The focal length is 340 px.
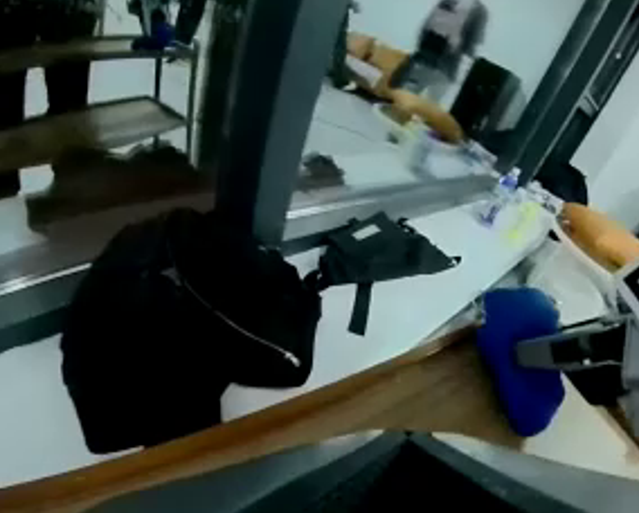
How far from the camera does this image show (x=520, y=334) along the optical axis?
0.282 m

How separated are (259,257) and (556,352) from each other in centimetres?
47.0

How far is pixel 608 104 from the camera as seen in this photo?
71.13 inches

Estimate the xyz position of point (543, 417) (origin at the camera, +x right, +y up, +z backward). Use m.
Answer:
(0.203, -0.153, -0.252)

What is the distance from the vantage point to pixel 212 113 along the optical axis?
2.027 feet

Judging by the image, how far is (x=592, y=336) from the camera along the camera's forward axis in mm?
207

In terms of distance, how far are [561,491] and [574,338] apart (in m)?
0.229

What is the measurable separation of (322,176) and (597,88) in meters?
2.065

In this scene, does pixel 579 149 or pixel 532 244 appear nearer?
pixel 532 244

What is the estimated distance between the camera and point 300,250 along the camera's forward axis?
81.0cm

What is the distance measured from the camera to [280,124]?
1.649 feet

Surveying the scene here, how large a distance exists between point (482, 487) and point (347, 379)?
0.198 meters

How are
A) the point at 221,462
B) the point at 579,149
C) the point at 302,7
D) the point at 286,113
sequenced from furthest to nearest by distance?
1. the point at 579,149
2. the point at 286,113
3. the point at 302,7
4. the point at 221,462

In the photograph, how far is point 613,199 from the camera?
2.048 meters

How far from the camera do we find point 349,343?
0.663m

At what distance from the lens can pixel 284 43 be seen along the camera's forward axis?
16.91 inches

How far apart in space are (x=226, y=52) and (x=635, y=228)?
3.100 m

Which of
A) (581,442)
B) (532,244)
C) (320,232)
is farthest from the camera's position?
(532,244)

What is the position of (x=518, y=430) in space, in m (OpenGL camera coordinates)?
(0.181, -0.167, -0.261)

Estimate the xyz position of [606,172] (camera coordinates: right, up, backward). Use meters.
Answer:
(2.170, 0.696, -2.001)

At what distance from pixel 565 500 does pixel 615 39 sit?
6.900 feet

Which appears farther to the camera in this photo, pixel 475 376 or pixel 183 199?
pixel 183 199

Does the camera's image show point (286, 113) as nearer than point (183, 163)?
Yes
